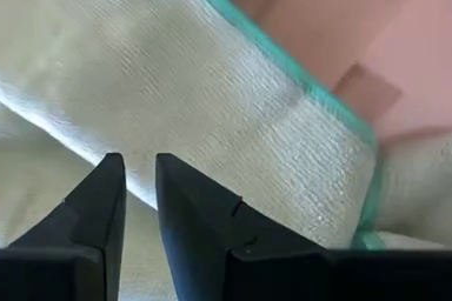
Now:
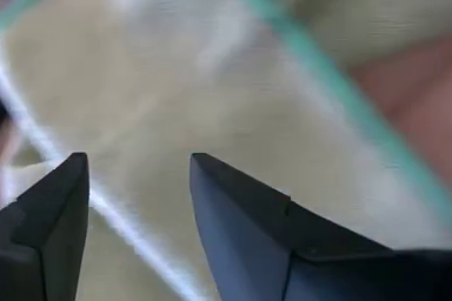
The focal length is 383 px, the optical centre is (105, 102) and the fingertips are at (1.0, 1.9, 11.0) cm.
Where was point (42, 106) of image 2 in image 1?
out of view
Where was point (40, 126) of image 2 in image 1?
out of view
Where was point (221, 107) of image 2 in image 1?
[129, 23]
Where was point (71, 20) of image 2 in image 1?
out of view
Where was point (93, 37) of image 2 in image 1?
out of view
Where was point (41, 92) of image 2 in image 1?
out of view
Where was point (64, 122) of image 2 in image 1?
[2, 58]
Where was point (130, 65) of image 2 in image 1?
[55, 4]
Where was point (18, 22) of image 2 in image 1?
out of view
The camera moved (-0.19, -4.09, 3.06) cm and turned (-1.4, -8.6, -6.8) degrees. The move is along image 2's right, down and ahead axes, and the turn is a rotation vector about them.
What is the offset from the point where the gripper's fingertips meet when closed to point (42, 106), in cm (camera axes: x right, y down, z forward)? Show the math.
Match in image 1: out of view, so can't triangulate
Depth by eye ≈ 18.0 cm
Right of the camera = (x - centre x) * depth / focal length = (42 - 105) * 18.0 / 383 = -3.0 cm
Down from the camera = (y - centre y) * depth / focal length = (106 - 102) * 18.0 / 383 = 0.2 cm
From the fingertips = (right, down, depth) - fingertips = (-3.0, 0.2, 18.0) - (1.0, 1.9, 11.0) = (-4.0, -1.7, 7.0) cm
Between the fingers? no
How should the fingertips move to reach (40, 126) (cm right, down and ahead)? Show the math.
Match in image 1: out of view, so can't triangulate
Depth by eye ≈ 18.0 cm
Right of the camera = (x - centre x) * depth / focal length = (40 - 105) * 18.0 / 383 = -3.1 cm
Down from the camera = (y - centre y) * depth / focal length = (126 - 102) * 18.0 / 383 = 1.1 cm
From the fingertips = (right, down, depth) - fingertips = (-3.1, 1.1, 18.0) - (1.0, 1.9, 11.0) = (-4.1, -0.8, 7.0) cm
Between the fingers? no
